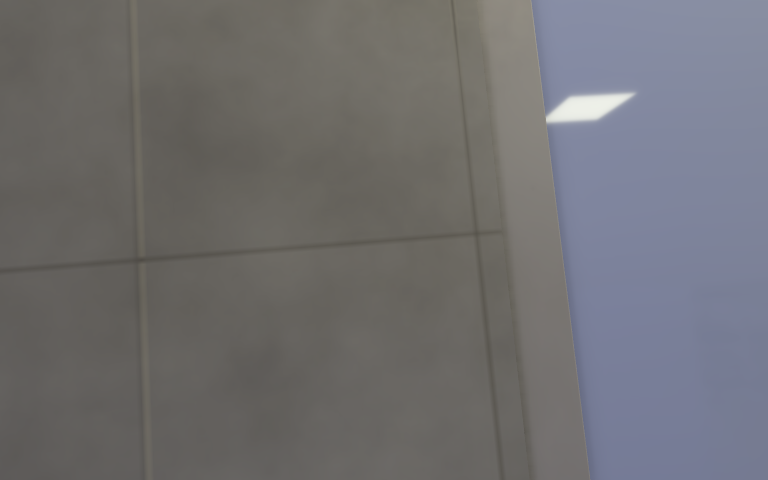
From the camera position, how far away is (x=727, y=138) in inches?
17.65

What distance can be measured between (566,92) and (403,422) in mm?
365

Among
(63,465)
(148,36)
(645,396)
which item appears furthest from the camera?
(645,396)

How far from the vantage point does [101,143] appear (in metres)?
0.377

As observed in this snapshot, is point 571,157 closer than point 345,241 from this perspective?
No

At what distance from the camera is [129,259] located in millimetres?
369

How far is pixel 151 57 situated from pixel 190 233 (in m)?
0.167

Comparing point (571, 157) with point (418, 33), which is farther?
point (571, 157)

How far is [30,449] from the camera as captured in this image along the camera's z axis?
0.350 meters

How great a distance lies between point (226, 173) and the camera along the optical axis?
1.254ft

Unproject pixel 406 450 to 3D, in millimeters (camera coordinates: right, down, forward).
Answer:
(20, 184, 369)

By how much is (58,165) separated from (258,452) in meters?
0.306

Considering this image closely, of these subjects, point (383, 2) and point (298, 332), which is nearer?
point (298, 332)

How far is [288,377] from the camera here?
36.9cm

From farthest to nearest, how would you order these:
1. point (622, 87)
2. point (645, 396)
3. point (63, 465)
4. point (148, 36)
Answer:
1. point (622, 87)
2. point (645, 396)
3. point (148, 36)
4. point (63, 465)

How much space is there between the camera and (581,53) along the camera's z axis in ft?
1.466

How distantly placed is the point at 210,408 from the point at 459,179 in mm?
299

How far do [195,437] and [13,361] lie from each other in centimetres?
16.5

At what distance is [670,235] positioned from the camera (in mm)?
434

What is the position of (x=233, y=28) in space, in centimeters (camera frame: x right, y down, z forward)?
(-14.1, -19.8, 39.6)

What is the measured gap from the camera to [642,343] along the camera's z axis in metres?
0.421

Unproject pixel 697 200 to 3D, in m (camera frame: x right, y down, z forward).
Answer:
(0.325, -0.041, 0.439)

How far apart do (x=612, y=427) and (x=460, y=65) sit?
38.0 cm
